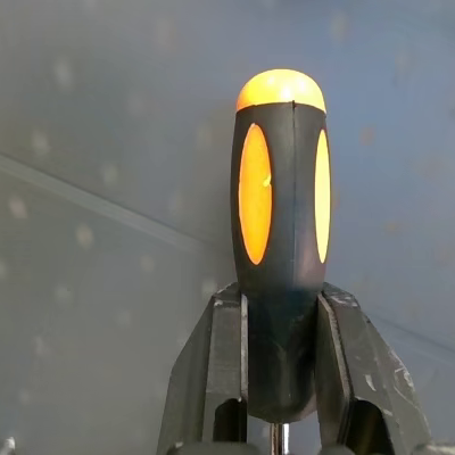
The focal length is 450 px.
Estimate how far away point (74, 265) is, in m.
0.17
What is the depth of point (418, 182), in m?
0.16
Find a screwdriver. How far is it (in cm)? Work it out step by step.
Pixel: (279, 246)
Edges: (280, 69), (280, 422)
Apparent span = 422 - 69 = 353 px
Actual span ~ 9.0 cm
Depth = focal length * actual span / apparent span = 450 * 9.0 / 353 = 11.5 cm
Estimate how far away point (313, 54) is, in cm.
14.8
